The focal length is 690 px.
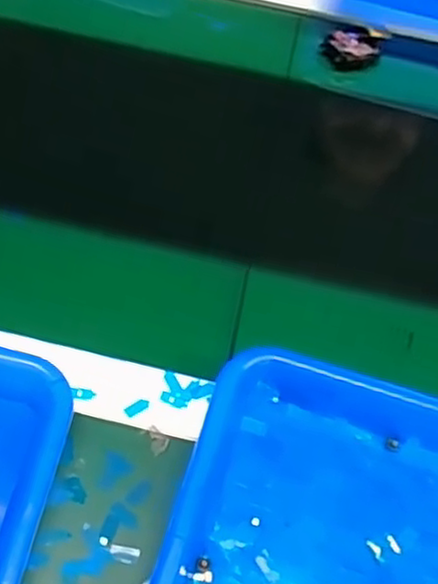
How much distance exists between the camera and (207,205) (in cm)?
129.6

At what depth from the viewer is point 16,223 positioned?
1.483 meters

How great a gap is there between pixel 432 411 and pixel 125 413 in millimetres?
177

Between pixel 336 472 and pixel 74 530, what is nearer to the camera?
pixel 74 530

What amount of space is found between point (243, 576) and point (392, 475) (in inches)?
4.11

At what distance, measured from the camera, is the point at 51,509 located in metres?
0.341

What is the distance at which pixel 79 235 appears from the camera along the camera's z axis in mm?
1468

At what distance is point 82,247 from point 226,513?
1131 mm

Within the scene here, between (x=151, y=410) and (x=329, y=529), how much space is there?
11.7 cm

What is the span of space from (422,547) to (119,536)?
160 mm

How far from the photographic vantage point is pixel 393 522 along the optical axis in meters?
0.365

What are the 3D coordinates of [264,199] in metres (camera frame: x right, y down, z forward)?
(0.074, -0.155, 1.278)

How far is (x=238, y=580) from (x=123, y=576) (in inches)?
2.31

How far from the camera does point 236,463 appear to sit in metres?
0.372

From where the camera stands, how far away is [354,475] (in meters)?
0.378

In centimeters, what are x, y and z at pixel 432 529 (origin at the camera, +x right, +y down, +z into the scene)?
(11.4, 12.8, 36.7)

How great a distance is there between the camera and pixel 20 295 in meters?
1.480

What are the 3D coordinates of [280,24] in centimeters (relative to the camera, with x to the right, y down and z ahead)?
(4.8, -22.2, 64.6)

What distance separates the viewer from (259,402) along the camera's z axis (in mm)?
396

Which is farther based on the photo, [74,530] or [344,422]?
[344,422]
